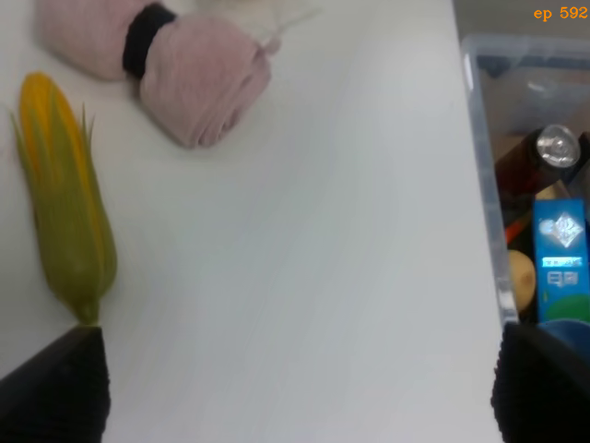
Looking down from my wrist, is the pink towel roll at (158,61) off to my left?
Yes.
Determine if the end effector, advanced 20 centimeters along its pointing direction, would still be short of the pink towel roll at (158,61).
Yes.
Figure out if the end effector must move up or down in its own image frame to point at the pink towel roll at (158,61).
Up.
